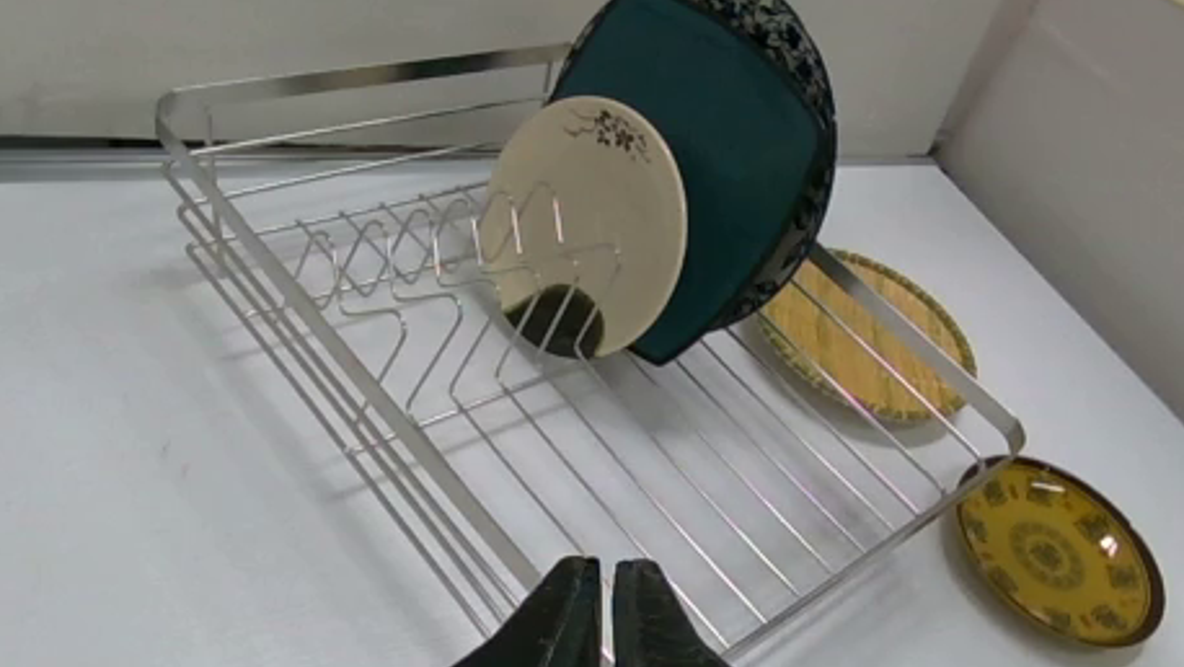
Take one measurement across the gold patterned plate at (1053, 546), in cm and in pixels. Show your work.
Physical span ≈ 13.5 cm
Opposite edges: (988, 481), (1143, 637)
Span in the image = √((1143 − 988)² + (637 − 481)²) = 220 px
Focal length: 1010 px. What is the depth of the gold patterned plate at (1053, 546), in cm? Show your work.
Distance = focal length × physical span ÷ span in the image = 1010 × 13.5 ÷ 220 = 62.0 cm
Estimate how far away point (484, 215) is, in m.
0.62
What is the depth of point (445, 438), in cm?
55.8
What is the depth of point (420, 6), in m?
0.67
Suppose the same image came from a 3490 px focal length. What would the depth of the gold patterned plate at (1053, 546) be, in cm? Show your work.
Distance = focal length × physical span ÷ span in the image = 3490 × 13.5 ÷ 220 = 214.2 cm
